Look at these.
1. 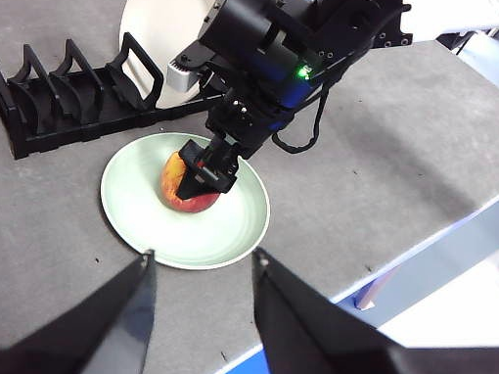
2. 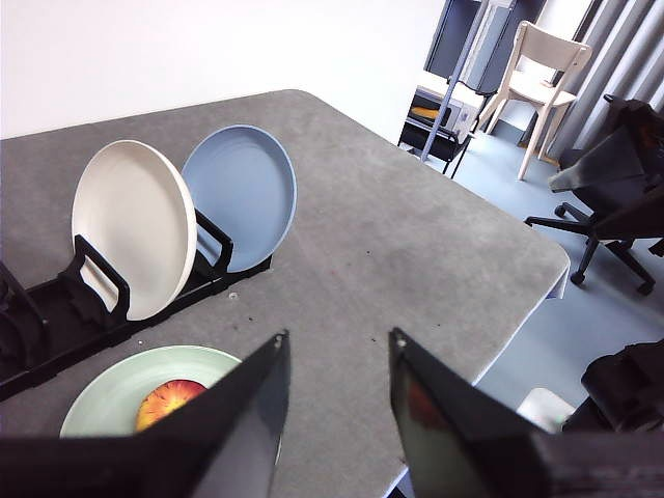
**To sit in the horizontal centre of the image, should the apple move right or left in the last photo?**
right

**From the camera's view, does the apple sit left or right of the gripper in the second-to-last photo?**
left

